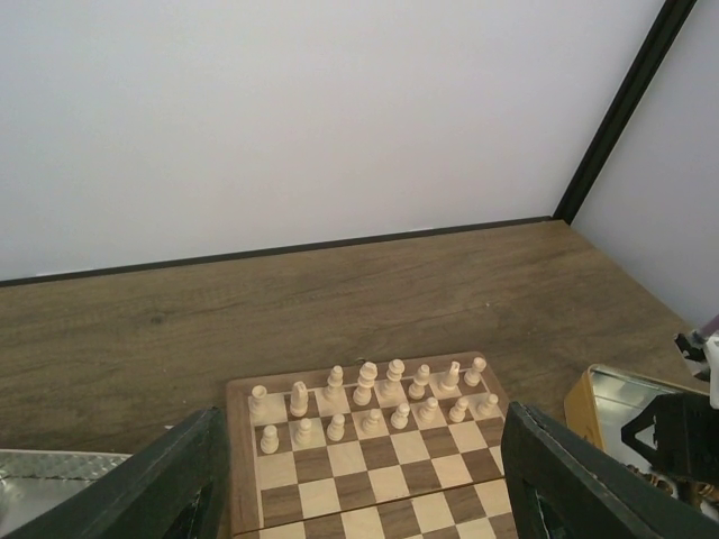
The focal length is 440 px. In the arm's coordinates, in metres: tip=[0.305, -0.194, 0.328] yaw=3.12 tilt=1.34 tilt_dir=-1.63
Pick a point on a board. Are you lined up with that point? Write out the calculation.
Board: pixel (293, 485)
Going straight down, the gripper lands: below the image
Error right in the image ~ -0.013 m
Error up in the image ~ 0.125 m
Image right, in the arm's axes = (cos(yaw), sin(yaw)) = (cos(3.12), sin(3.12)) = (-1.000, 0.022)
Image up, in the arm's axes = (-sin(yaw), cos(yaw)) = (-0.022, -1.000)
Move = error right * image right + error up * image up = -0.013 * (-1.000, 0.022) + 0.125 * (-0.022, -1.000) = (0.010, -0.125) m
Target = tip + move = (0.305, -0.194) + (0.010, -0.125) = (0.315, -0.319) m
Length of the move = sqrt(0.010**2 + (-0.125)**2) = 0.125 m
Lined up (within 0.02 m)? 0.125 >= 0.02, so no
